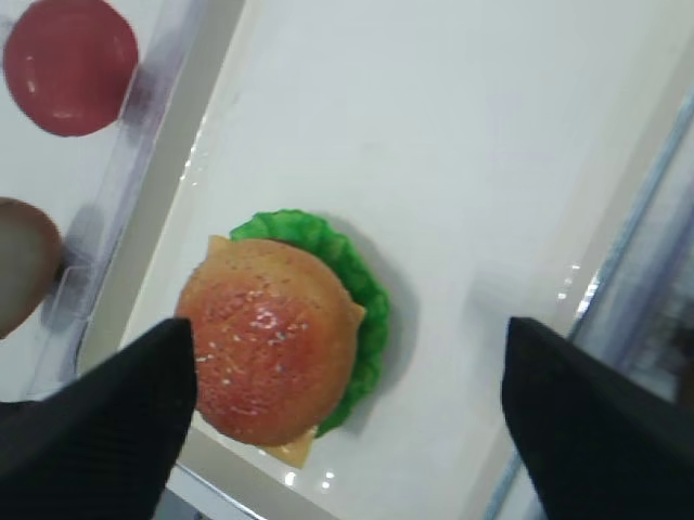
I need to move sideways to line up with the seeded reddish top bun at column 275, row 320, and the move is 3.1 cm to the left.
